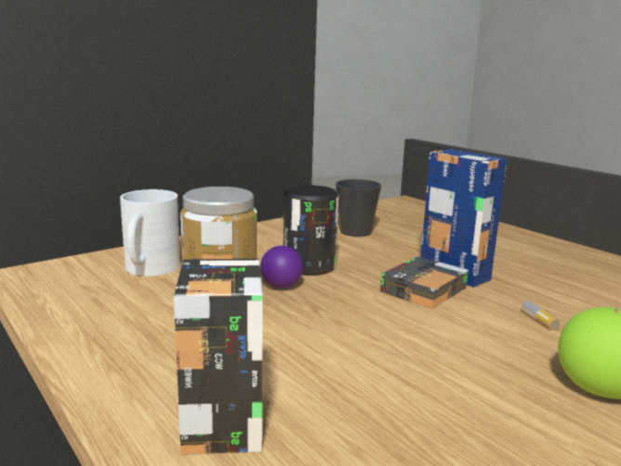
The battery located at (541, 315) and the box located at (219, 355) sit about 413 mm from each other.
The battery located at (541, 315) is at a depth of 680 mm.
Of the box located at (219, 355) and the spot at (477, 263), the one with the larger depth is the spot at (477, 263).
